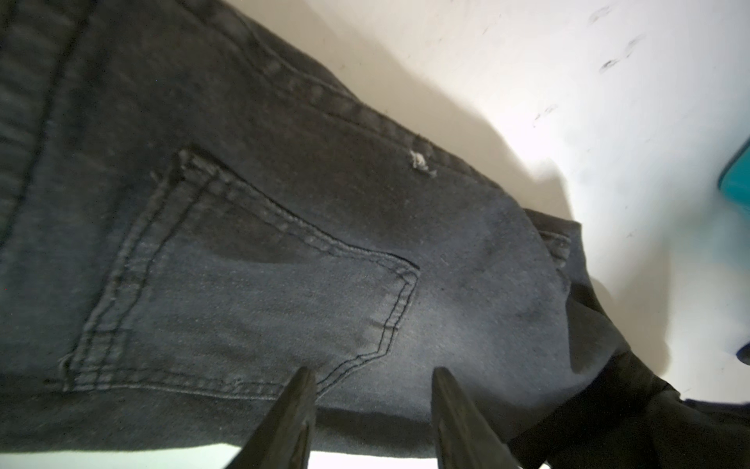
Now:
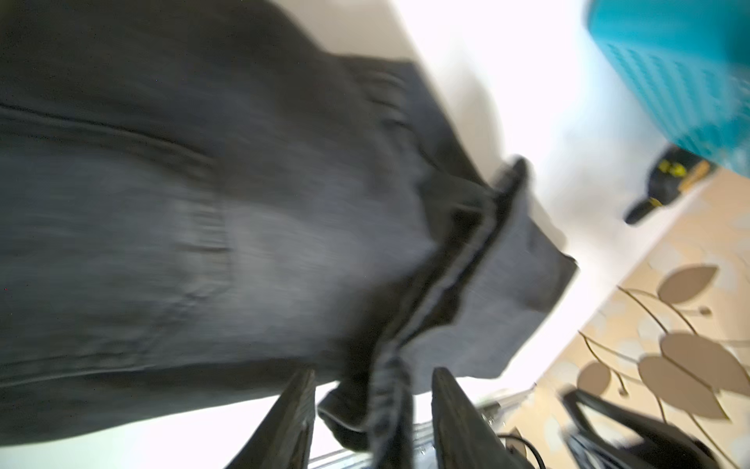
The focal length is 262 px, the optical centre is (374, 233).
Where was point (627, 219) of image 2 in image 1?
[738, 353]
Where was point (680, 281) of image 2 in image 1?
out of view
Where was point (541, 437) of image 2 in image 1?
out of view
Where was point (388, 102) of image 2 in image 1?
[559, 248]
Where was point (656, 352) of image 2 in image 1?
out of view
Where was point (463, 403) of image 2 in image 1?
on the gripper
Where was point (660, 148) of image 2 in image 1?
out of view
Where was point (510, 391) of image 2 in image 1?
out of view
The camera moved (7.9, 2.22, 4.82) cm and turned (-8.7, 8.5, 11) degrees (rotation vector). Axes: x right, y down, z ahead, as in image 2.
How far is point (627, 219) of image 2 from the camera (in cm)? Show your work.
Match in image 1: (738, 353)
Lens distortion: small, but non-square pixels can throw off triangulation
Depth ≈ 40.6 cm
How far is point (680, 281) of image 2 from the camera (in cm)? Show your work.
Match in image 1: out of view, so can't triangulate
Depth ≈ 58.1 cm
